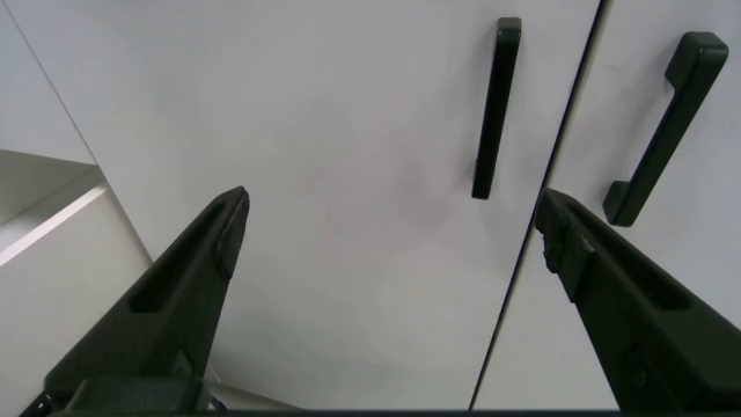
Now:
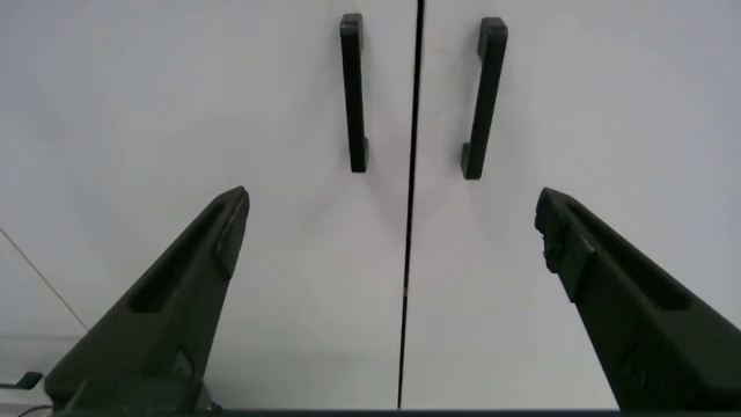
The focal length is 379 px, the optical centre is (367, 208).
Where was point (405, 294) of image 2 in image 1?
[497, 330]
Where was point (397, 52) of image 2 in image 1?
[556, 66]
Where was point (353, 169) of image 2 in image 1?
[474, 194]
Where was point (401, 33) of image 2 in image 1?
[567, 44]
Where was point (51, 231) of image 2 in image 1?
[155, 206]
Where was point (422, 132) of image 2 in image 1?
[564, 161]
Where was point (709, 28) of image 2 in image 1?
out of view
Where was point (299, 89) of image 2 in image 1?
[428, 98]
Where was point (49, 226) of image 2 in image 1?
[154, 202]
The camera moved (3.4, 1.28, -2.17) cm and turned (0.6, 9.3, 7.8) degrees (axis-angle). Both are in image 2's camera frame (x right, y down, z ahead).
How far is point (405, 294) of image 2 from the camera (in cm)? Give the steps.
In image 1: (497, 330)
Lens distortion: small
Without the rotation = (497, 330) rotated by (-0.6, -9.3, -7.8) degrees = (447, 315)
Parallax in x = 447 - 405 = 42 px
Pixels from centre = 447 - 367 = 80 px
Depth = (focal length * move right - pixels from centre * move ahead) / parallax = (379 * 3.4 - 80 * (-2.17)) / 42 = (1288.6 - (-173.6)) / 42 = 1462.2 / 42 = 34.8 cm
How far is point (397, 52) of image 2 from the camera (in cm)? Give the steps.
In image 1: (556, 66)
Lens distortion: small
Without the rotation = (556, 66) rotated by (-0.6, -9.3, -7.8) degrees = (465, 60)
Parallax in x = 465 - 397 = 68 px
Pixels from centre = 465 - 367 = 98 px
Depth = (focal length * move right - pixels from centre * move ahead) / parallax = (379 * 3.4 - 98 * (-2.17)) / 68 = (1288.6 - (-212.66)) / 68 = 1501.26 / 68 = 22.1 cm
